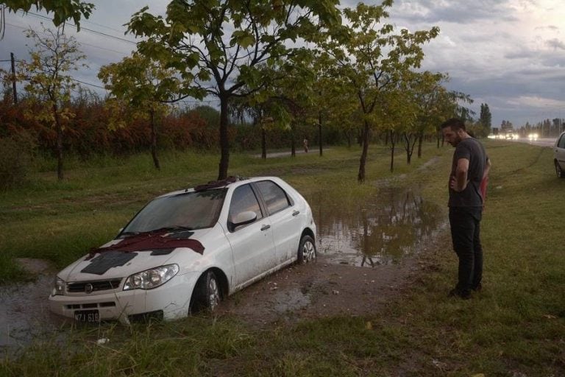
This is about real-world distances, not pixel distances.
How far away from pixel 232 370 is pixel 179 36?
6104 millimetres

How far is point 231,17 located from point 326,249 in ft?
14.7

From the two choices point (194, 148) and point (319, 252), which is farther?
point (194, 148)

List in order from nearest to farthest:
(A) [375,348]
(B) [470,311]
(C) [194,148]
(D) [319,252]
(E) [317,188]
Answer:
(A) [375,348]
(B) [470,311]
(D) [319,252]
(E) [317,188]
(C) [194,148]

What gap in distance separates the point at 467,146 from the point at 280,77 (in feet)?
14.5

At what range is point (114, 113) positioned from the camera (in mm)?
21562

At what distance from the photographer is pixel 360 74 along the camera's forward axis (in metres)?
19.1

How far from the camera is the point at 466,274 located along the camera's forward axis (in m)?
5.65

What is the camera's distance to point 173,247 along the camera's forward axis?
5441 millimetres

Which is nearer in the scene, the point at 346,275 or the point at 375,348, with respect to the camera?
the point at 375,348

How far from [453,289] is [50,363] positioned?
433 centimetres

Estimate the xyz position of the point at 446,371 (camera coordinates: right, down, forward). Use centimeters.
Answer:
(125, 139, 392)

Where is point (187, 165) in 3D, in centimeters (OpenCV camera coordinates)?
(-528, -129, 2872)

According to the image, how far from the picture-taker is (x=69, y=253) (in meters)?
8.38

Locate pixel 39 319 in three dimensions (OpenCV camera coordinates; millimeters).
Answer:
(-2701, 1459, 5711)

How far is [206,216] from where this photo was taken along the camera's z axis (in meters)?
6.30

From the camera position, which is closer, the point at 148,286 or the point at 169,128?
the point at 148,286

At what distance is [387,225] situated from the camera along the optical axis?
12.1 metres

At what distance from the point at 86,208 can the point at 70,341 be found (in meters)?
11.7

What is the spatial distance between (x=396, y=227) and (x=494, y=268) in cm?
485

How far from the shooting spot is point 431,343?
14.8ft

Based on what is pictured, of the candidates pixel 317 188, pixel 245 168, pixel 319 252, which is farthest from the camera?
pixel 245 168

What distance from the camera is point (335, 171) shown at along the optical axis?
29109mm
